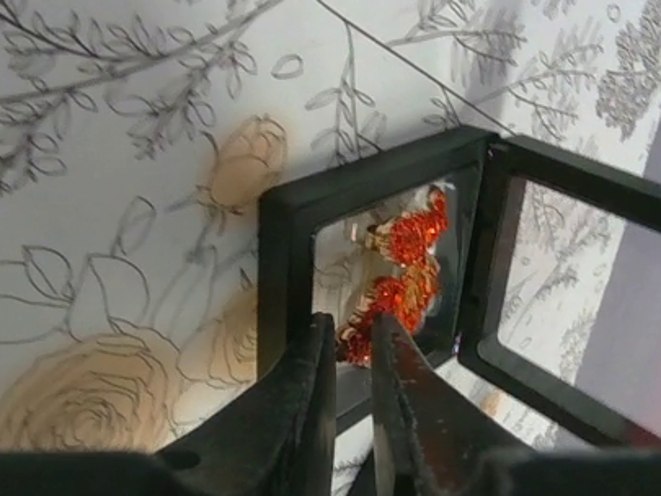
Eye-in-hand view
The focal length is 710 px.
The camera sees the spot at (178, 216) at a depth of 12.6 centimetres.
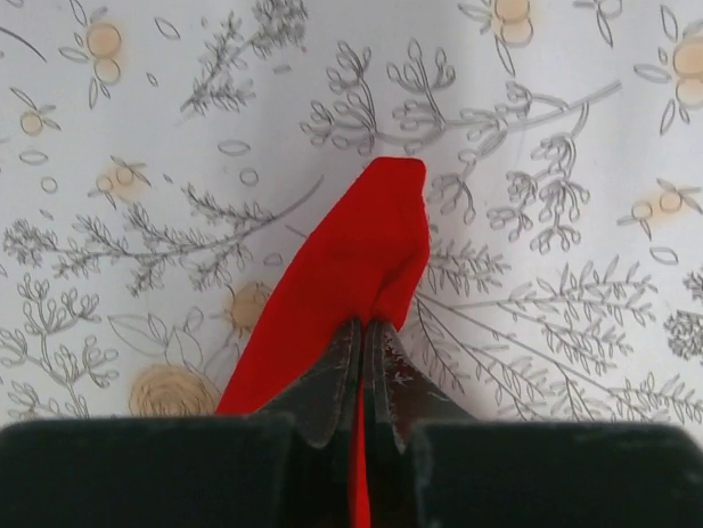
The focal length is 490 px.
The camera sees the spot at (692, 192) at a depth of 14.8 centimetres.
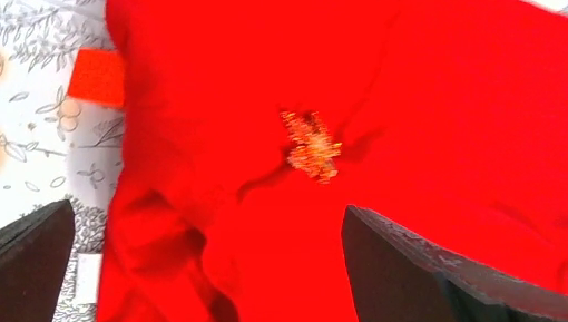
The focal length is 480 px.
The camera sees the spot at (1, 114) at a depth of 20.9 centimetres.
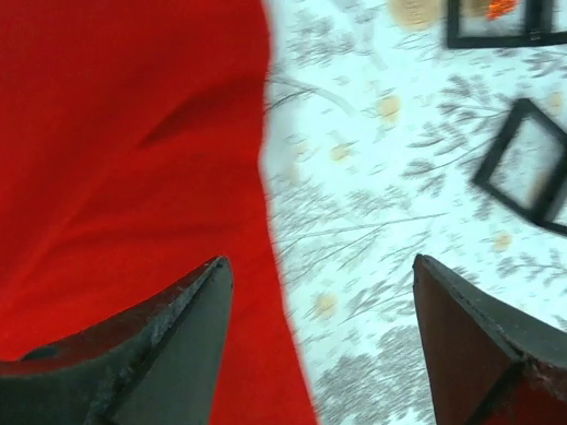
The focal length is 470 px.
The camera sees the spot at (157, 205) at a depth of 25.2 centimetres.
